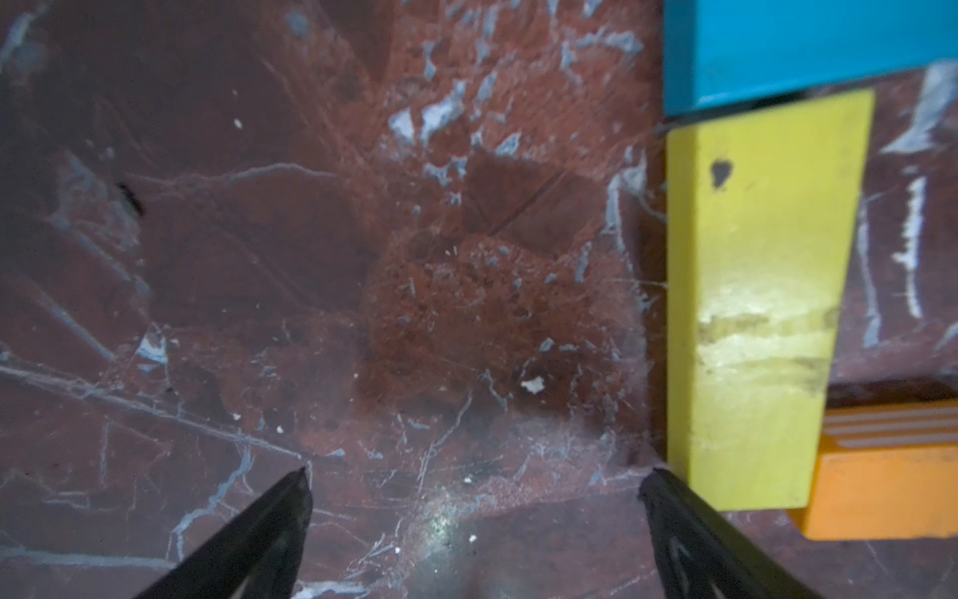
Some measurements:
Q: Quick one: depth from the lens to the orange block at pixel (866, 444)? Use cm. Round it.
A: 8
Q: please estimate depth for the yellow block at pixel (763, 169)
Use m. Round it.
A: 0.06
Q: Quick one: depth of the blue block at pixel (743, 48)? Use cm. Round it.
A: 6
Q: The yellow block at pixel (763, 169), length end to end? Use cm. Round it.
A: 9
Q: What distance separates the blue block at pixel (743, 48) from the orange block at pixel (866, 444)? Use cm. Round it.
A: 9
